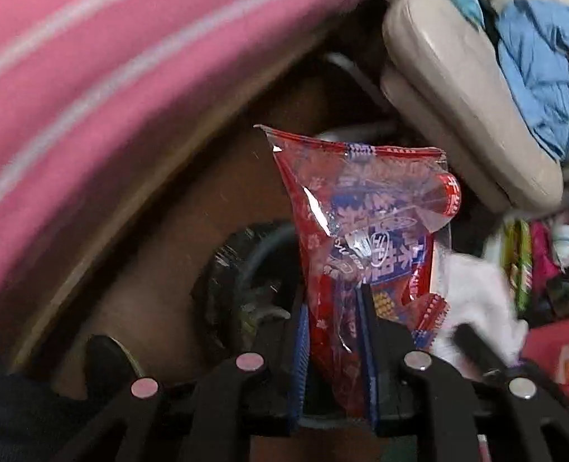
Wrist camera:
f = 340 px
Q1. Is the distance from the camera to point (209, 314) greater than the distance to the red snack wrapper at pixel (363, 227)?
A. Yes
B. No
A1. A

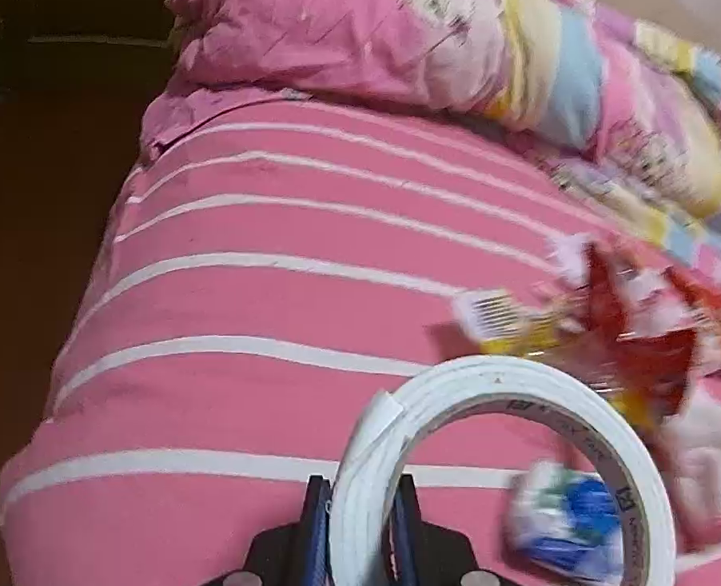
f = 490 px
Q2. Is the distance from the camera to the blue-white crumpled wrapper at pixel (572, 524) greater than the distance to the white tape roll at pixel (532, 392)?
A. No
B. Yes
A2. B

